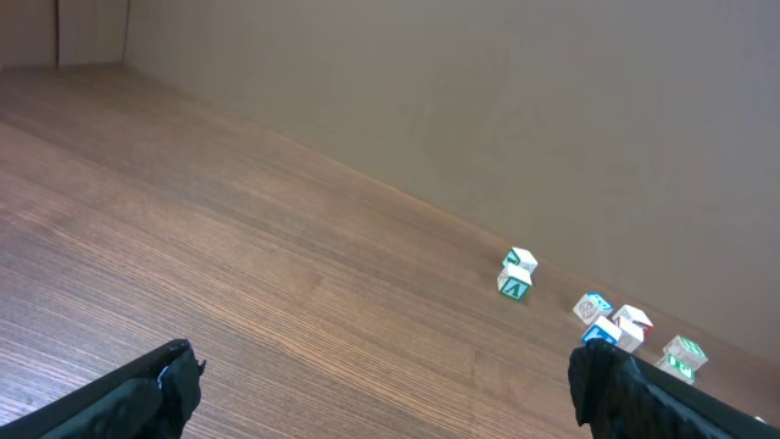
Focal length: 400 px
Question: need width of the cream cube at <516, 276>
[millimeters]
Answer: Approximately 37 millimeters.

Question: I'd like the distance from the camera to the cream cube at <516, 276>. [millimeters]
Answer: Approximately 485 millimeters.

